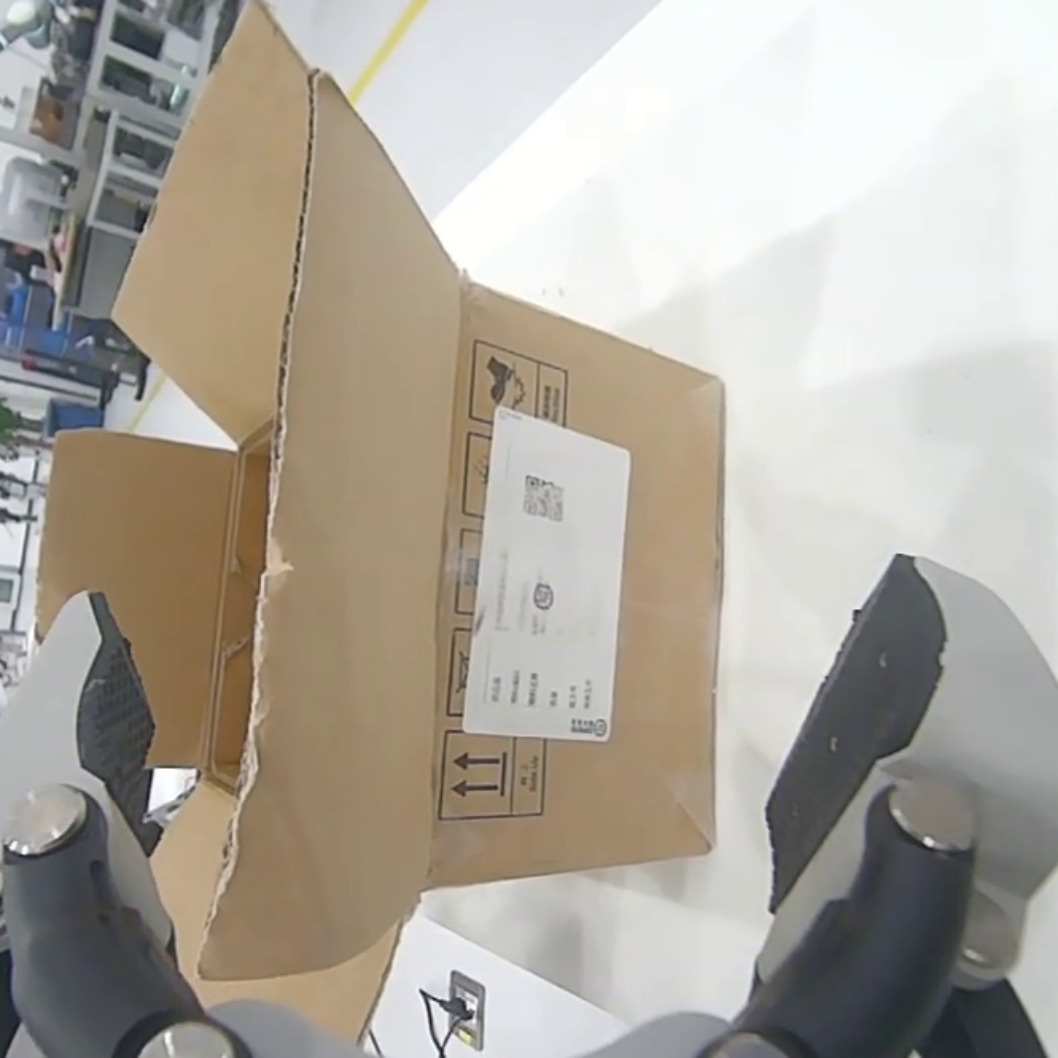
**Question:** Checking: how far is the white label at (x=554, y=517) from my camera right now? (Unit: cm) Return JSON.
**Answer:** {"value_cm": 31}

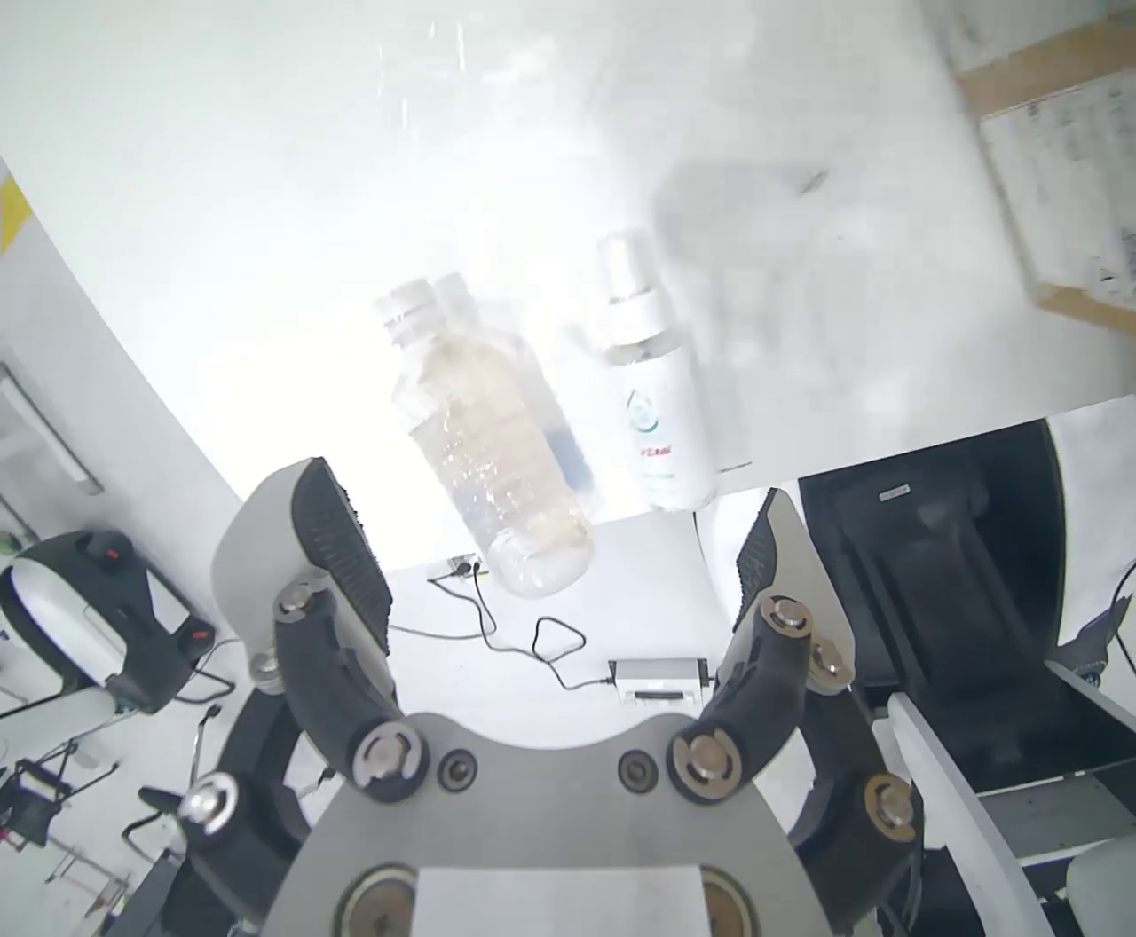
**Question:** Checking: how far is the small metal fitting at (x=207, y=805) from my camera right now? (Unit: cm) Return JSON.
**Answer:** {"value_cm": 6}

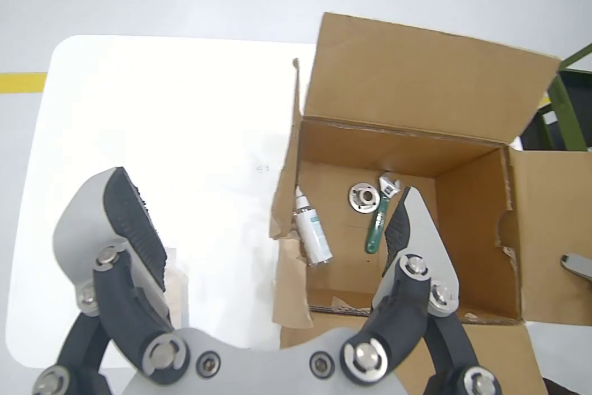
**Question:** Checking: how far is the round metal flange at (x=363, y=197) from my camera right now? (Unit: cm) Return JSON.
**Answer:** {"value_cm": 43}

